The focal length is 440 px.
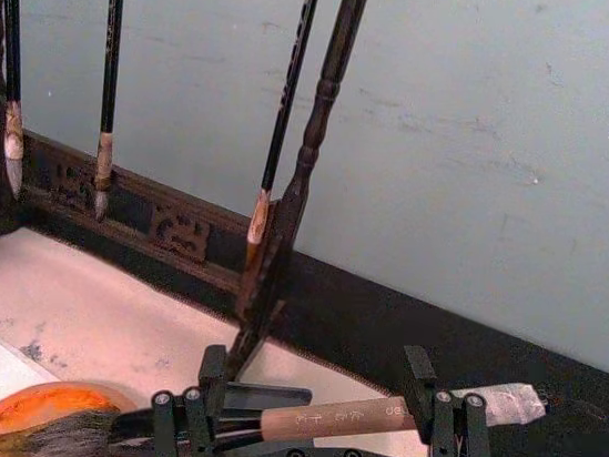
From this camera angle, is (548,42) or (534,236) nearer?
(548,42)

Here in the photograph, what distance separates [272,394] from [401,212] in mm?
259

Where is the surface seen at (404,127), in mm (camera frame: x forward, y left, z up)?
(410, -93, 95)

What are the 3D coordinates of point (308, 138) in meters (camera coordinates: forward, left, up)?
(0.256, -0.003, 0.053)

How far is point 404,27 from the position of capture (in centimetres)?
37.8

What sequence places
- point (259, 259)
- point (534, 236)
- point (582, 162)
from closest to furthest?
point (259, 259)
point (582, 162)
point (534, 236)

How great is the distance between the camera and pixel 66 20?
19.08 inches

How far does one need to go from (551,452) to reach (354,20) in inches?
12.80

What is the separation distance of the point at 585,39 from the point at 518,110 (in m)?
0.068

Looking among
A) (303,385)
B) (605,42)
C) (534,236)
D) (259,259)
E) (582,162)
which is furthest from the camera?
(534,236)

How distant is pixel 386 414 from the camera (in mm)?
180

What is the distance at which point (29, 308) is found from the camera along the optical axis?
1.035 feet

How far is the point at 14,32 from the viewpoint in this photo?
0.288 metres

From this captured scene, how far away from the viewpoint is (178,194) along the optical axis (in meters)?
0.307

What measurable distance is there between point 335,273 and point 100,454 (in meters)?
0.305

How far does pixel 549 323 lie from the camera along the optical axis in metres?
0.434

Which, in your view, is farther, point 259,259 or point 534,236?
point 534,236

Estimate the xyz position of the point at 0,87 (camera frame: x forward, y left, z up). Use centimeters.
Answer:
(31.6, 22.7, 10.6)

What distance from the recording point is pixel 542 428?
0.338 m

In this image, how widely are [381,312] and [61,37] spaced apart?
18.65 inches

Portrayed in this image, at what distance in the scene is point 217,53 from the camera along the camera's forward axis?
0.441 metres

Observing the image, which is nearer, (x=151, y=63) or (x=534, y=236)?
(x=534, y=236)

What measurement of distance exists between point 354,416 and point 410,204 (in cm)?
28.3
